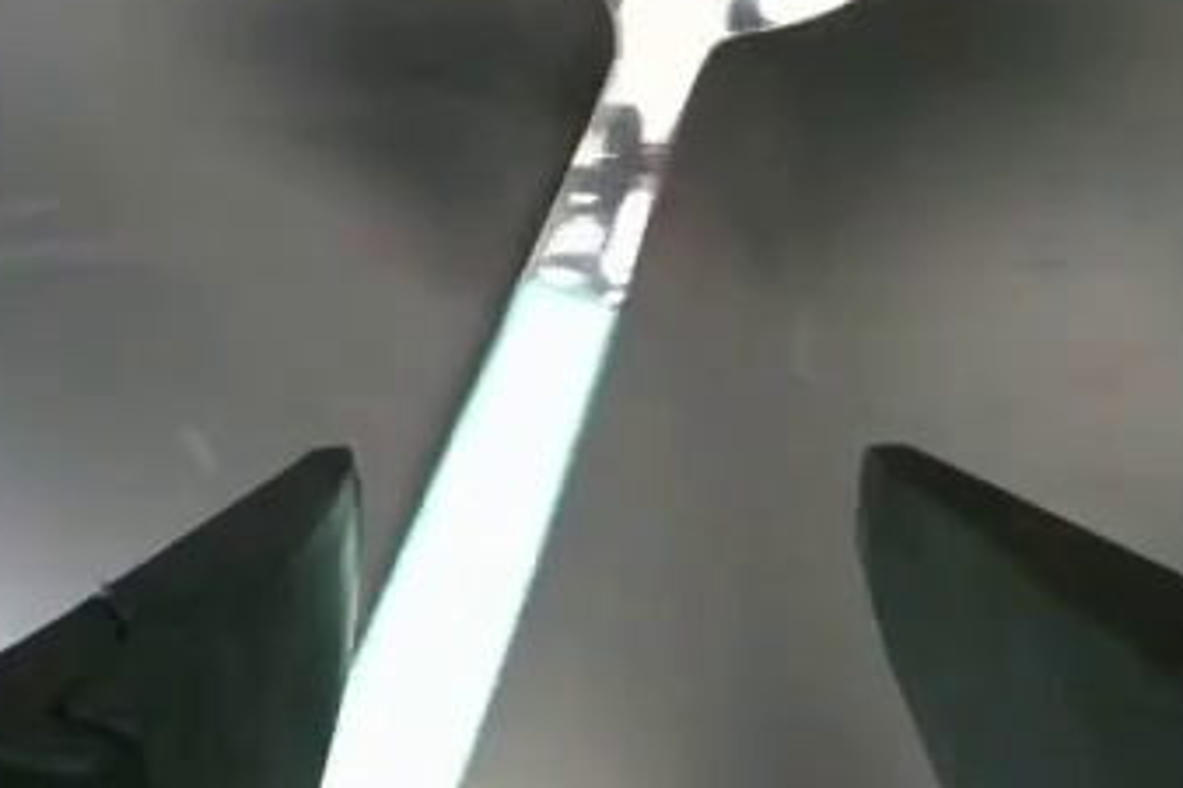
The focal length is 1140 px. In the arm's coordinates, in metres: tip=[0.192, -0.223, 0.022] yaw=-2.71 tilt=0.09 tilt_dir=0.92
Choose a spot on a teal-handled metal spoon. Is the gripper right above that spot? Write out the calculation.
Teal-handled metal spoon: pixel (593, 243)
Going straight down, the gripper lands at: (620, 358)
Error right in the image ≈ -0.003 m
Error up in the image ≈ 0.015 m
Image right, in the arm's axes = (cos(yaw), sin(yaw)) = (cos(-2.71), sin(-2.71)) = (-0.908, -0.418)
Image up, in the arm's axes = (-sin(yaw), cos(yaw)) = (0.418, -0.908)
Move = error right × image right + error up × image up = -0.003 × (-0.908, -0.418) + 0.015 × (0.418, -0.908) = (0.009, -0.012) m
Goal = tip + move = (0.192, -0.223) + (0.009, -0.012) = (0.201, -0.235) m
Length of the move = √(0.009² + (-0.012)²) = 0.015 m
Lined up (within 0.02 m)? 0.015 < 0.02, so yes
